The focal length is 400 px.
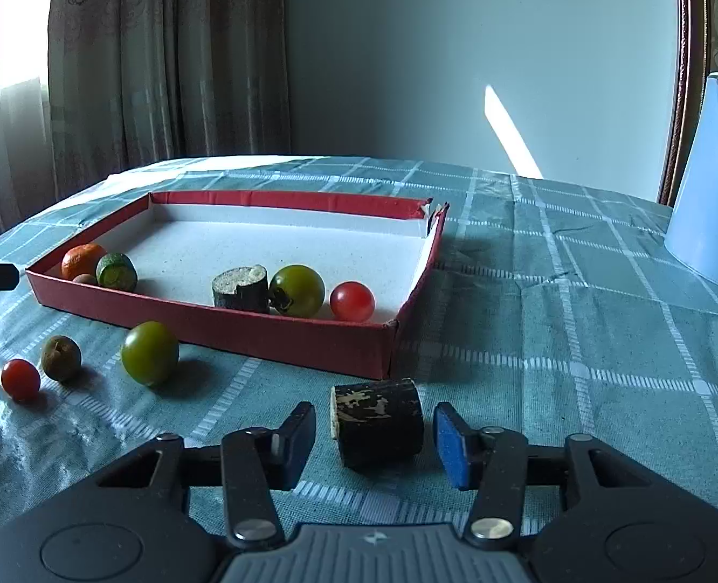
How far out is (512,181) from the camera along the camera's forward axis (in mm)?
554

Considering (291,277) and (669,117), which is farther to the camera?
(669,117)

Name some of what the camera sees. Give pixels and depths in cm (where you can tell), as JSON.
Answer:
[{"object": "red cherry tomato", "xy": [20, 379]}, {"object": "checked tablecloth", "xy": [593, 333], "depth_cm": 23.0}, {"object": "brown fruit", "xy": [60, 358], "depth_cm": 18.7}, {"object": "dark cylindrical chunk", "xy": [378, 422], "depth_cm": 14.5}, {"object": "green tomato", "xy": [300, 289], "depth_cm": 23.1}]

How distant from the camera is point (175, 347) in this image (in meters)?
0.201

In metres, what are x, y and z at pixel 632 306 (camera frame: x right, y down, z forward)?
(0.206, 0.009, 0.255)

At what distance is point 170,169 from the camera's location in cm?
66.8

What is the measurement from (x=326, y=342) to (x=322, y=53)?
1283 mm

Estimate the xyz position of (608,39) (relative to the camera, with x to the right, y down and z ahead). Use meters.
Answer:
(0.605, -0.639, 0.711)

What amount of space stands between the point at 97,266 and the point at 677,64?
42.81 inches

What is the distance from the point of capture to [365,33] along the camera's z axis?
3.511 ft

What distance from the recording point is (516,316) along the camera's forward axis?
24.8cm

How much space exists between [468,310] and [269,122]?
4.229ft

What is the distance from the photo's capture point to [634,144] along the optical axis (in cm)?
78.8

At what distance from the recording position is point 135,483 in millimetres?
71

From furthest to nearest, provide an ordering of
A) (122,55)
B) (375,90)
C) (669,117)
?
(375,90) > (122,55) > (669,117)

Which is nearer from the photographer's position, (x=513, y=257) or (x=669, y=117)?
(x=513, y=257)

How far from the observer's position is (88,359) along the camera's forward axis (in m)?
0.215

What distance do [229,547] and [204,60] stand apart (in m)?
1.218
